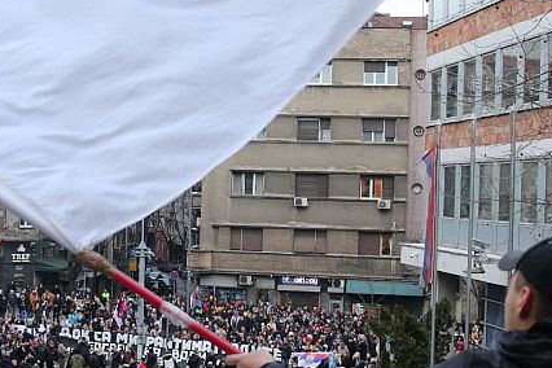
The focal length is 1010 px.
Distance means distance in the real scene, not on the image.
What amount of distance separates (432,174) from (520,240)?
8216 mm

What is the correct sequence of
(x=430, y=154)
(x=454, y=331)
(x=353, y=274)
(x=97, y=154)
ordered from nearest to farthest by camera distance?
(x=97, y=154) → (x=430, y=154) → (x=454, y=331) → (x=353, y=274)

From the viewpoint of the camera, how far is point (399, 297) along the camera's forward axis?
164 feet

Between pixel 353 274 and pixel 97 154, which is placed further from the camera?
pixel 353 274

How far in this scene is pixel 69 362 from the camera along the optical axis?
92.1 ft

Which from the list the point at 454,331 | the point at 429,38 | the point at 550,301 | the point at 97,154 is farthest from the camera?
the point at 429,38

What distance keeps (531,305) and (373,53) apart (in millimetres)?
48542

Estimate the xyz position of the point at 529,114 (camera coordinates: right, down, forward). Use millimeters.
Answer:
(4701, -1283, 19198)

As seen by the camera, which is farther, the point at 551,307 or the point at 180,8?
the point at 180,8

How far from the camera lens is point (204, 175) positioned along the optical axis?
2912mm

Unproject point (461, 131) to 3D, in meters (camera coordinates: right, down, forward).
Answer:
(5.04, -1.42, 27.93)

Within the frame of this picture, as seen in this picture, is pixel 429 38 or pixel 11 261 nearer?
pixel 429 38

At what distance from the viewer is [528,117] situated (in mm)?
19322

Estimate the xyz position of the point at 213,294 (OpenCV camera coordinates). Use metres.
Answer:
(-3.13, 5.52, 50.23)

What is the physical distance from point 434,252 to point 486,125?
31.2 ft

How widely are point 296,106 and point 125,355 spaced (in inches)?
902

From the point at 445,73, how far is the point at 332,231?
81.7 feet

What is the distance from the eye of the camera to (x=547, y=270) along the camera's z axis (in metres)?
2.37

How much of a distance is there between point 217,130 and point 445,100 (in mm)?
23659

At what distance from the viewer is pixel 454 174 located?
95.5ft

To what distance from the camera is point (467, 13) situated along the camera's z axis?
78.2ft

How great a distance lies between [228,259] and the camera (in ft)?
167

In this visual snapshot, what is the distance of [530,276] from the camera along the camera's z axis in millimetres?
2394
